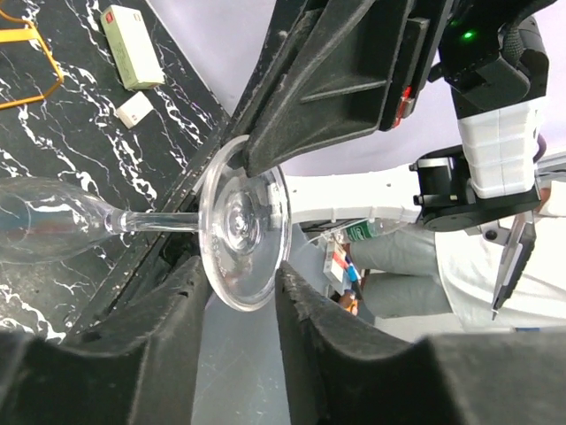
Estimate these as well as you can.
Input: How far is the point at (262, 367) from where the picture was taken? Don't use digits.
Output: Sixty-seven centimetres.
Input: Taking depth into account, what's the distance between the point at (365, 96) and the point at (262, 367)? Don't use digits.
Output: Fifty-nine centimetres.
Input: Farther one, the point at (365, 96) or the point at (104, 131)?
Output: The point at (104, 131).
Input: Looking at this photo, what's the depth of the point at (6, 135)? Don't use digits.
Output: Thirty-nine centimetres.
Input: Please report the distance between the lens and the point at (347, 274). Don't use digits.
Output: One hundred one centimetres.
Input: how far away is the point at (420, 99) from the camera in this shot
Don't use digits.
Output: Sixty-nine centimetres.
Input: Distance of the point at (159, 30) from the lens? Don't use digits.
Output: Sixty-four centimetres.
